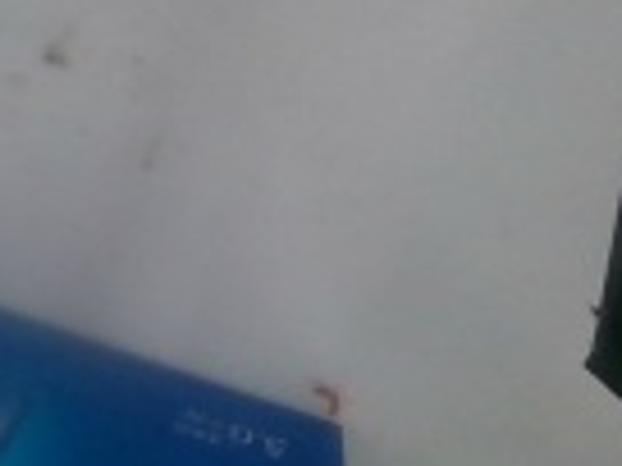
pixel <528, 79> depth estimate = 11.6 inches
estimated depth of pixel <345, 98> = 11.5 inches
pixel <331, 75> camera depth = 11.5 inches
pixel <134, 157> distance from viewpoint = 11.6 inches
